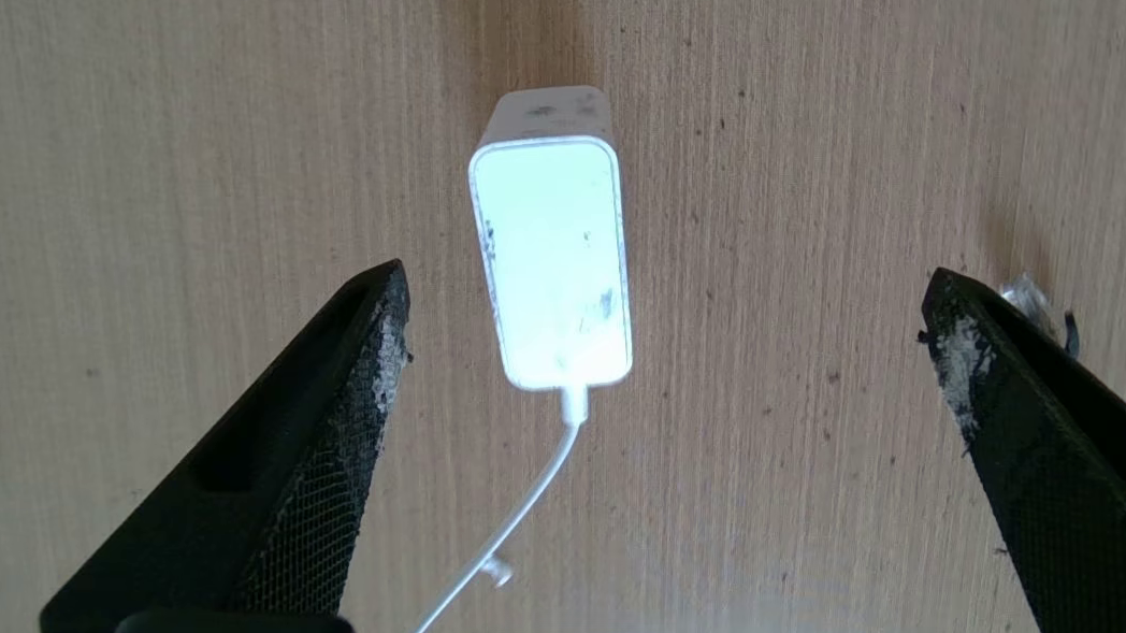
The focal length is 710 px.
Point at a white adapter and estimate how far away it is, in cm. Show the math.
Position in the image: (544, 164)
Endpoints: (481, 245), (622, 231)
Apparent size = √((622 − 481)² + (245 − 231)²) = 142 px
Physical size ≈ 2.7 cm
Depth = focal length × physical size / apparent size = 710 × 2.7 / 142 = 13.5 cm
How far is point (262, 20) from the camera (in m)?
0.189
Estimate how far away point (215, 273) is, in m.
0.202
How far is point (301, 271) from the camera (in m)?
0.201
